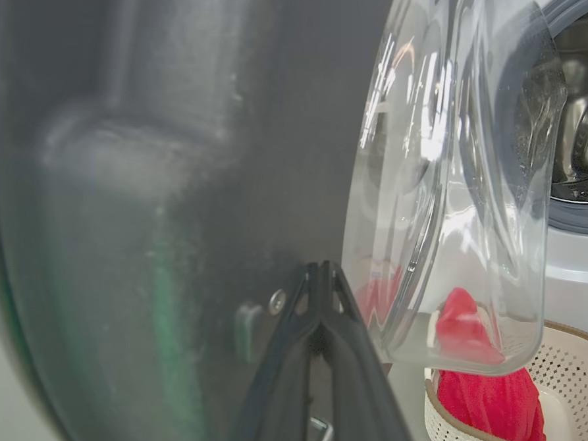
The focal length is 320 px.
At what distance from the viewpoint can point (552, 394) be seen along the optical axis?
1.665 feet

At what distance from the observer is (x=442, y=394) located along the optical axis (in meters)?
0.441

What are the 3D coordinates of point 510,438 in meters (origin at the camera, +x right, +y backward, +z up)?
(0.287, -0.400, -0.291)

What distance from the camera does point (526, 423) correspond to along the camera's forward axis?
0.403m

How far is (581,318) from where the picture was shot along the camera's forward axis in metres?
0.462

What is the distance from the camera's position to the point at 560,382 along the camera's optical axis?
49.8 centimetres

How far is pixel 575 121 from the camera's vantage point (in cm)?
58.6

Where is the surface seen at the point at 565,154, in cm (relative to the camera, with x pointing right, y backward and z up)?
(58.0, -62.3, 14.2)

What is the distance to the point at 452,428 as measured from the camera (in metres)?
0.388

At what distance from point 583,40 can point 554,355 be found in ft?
1.813

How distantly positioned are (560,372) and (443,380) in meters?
0.235

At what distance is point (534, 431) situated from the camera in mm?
414

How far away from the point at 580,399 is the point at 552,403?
0.154 feet

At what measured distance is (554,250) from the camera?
44.9cm

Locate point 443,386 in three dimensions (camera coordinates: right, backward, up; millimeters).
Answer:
(213, -446, -238)
